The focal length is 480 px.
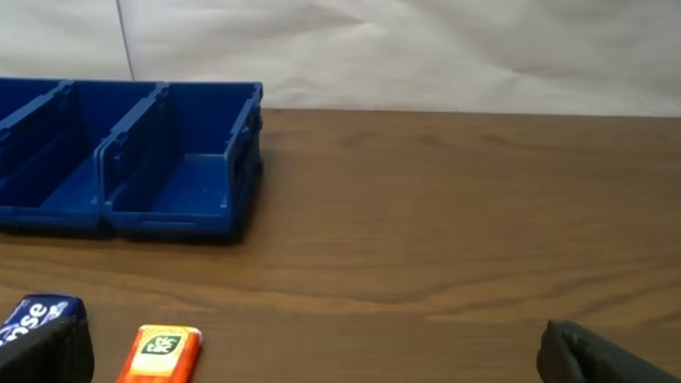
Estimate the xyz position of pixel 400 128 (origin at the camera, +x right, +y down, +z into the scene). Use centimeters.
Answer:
(6.7, -7.1, 54.4)

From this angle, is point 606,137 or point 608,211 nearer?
point 608,211

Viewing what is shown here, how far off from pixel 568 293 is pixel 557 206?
109mm

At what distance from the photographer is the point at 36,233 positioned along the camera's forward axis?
1.247 ft

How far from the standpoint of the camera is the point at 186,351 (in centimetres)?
26.9

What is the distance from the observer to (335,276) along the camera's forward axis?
35.0 cm

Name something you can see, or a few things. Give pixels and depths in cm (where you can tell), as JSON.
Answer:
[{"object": "blue bar", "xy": [33, 324]}, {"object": "orange pack", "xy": [154, 376], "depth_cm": 25.2}]

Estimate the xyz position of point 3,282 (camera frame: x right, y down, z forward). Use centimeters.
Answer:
(-24.5, 6.6, 34.2)

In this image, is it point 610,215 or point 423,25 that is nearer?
point 610,215

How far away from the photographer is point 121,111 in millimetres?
451

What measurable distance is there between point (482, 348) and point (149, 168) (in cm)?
29.0

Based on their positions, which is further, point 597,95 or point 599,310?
point 597,95

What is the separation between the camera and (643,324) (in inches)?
12.51

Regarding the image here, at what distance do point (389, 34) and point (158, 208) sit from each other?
333 mm

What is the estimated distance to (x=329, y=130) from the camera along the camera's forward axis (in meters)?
0.538

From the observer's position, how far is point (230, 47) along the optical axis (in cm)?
58.3

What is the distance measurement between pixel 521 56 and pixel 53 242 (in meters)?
0.522

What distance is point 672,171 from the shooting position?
48.0 cm
